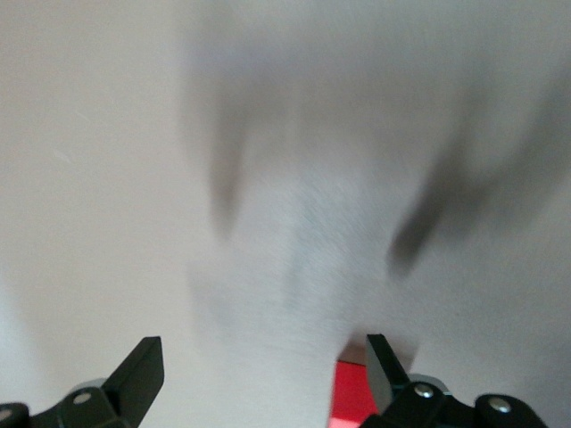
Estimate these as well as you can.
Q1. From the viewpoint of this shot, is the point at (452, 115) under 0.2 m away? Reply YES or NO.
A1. YES.

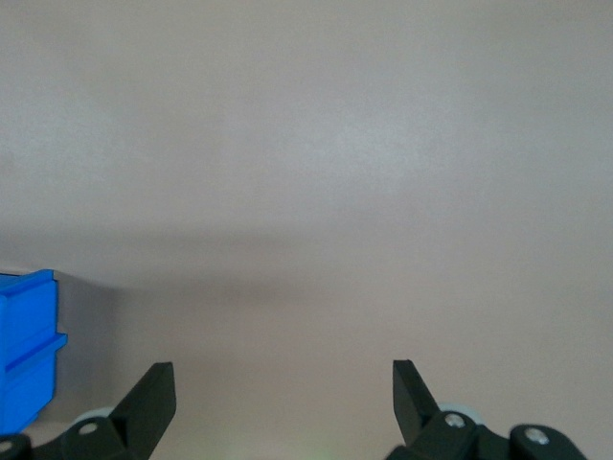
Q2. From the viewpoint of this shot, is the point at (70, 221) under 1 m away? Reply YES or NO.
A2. YES.

